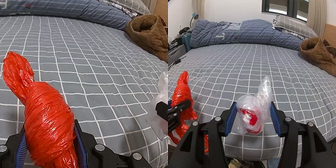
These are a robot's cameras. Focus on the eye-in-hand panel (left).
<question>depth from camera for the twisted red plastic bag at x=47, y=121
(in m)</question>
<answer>roughly 0.08 meters</answer>
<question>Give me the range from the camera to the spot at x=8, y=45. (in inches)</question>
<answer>roughly 15 inches</answer>
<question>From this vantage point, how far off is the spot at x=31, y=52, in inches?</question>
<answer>roughly 14 inches</answer>
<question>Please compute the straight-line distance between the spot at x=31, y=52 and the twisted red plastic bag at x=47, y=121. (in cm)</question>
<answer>roughly 33 centimeters</answer>
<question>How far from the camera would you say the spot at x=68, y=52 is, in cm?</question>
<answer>roughly 42 centimeters</answer>
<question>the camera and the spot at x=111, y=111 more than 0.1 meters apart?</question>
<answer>yes</answer>
